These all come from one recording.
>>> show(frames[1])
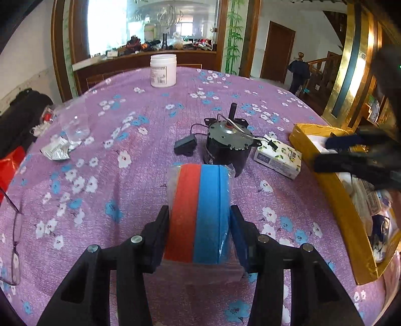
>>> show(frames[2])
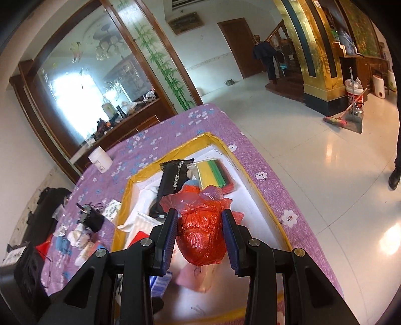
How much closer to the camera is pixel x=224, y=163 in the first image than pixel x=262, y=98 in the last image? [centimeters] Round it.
218 cm.
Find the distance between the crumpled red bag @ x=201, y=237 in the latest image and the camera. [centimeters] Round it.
10 cm.
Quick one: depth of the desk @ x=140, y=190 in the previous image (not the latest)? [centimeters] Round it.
18 cm.
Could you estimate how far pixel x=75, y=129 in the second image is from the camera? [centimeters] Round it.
133 cm.
